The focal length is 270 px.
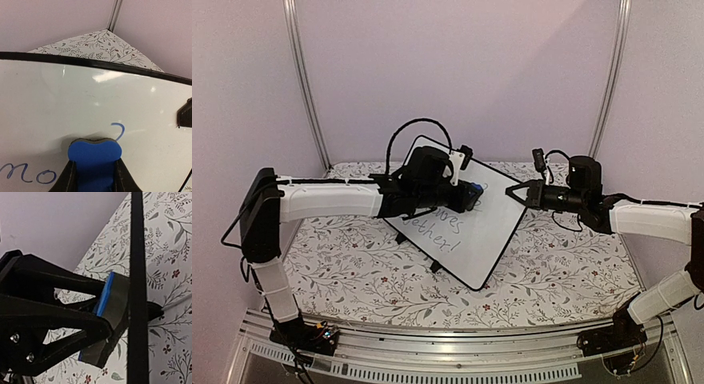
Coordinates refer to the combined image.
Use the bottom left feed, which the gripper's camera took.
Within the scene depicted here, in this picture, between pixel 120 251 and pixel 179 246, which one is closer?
pixel 179 246

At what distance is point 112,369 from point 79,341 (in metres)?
0.292

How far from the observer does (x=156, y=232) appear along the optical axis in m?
0.552

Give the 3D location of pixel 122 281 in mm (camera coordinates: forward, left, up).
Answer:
(162, -16, 4)

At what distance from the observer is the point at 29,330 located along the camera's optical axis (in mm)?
177

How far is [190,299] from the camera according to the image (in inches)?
15.07

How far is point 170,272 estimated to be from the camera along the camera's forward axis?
44.9 centimetres

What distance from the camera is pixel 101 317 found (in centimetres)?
15.8

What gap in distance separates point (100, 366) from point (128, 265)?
0.405 m

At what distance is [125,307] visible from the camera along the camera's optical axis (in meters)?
0.157

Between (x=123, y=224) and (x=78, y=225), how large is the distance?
0.588ft

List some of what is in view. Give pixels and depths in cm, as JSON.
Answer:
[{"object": "eraser", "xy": [110, 313], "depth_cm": 15.7}, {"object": "whiteboard", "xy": [136, 234], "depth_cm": 10.3}]

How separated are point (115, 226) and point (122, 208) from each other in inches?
2.79

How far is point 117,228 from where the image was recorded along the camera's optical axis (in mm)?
709

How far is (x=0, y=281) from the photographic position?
179 mm

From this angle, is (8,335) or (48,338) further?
(48,338)

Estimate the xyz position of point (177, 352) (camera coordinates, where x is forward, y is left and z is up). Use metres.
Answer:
(0.352, -0.111, -0.092)

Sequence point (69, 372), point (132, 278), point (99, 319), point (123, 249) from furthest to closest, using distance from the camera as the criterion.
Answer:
1. point (123, 249)
2. point (69, 372)
3. point (99, 319)
4. point (132, 278)
